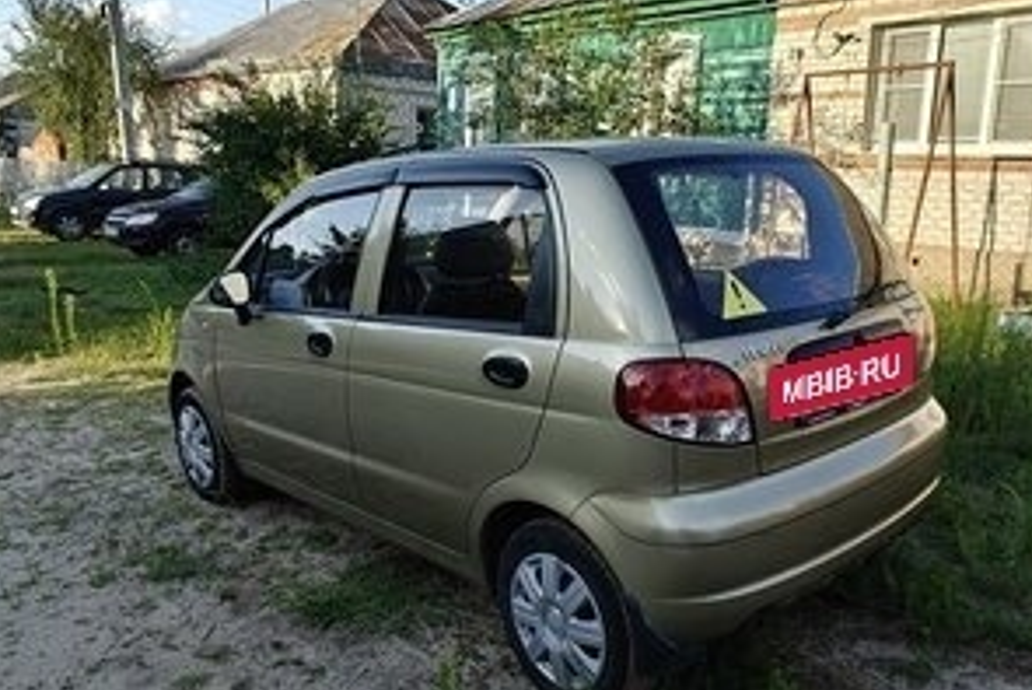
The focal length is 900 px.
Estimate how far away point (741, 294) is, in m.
2.522
